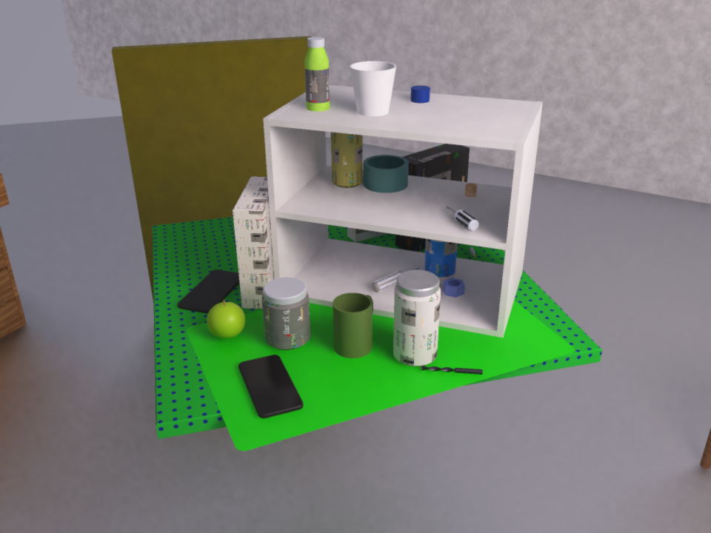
Operator: If you measured from the camera, how much farther would the spot at pixel (541, 411) be than the cylinder at pixel (470, 189), in feet?
Robot: around 3.0ft
Operator: How much distance separates the camera from the spot at pixel (306, 32), in feet?
Robot: around 15.1ft
Operator: distance from the jar at pixel (286, 313) to the mug at pixel (352, 325), in feet?
Robot: around 0.4ft
Operator: Camera-to-mug at pixel (352, 325) range, in feet?
Robot: around 3.9ft
Operator: What's the distance to the jar at pixel (286, 313) from the camera position, in feet?
Robot: around 4.0ft
Operator: distance camera the spot at pixel (492, 440)
Measure in feet.
Robot: around 7.1ft
Operator: So how far away from us is the spot at pixel (652, 85) in this picture, in feet?
Robot: around 12.1ft
